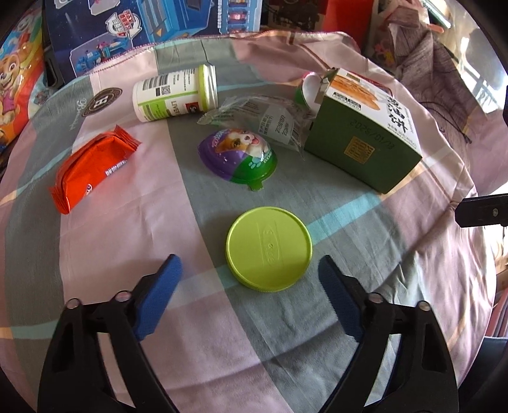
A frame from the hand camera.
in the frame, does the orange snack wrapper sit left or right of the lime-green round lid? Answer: left
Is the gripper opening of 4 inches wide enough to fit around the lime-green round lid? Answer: yes
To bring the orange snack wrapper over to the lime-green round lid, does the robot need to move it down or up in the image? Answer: down
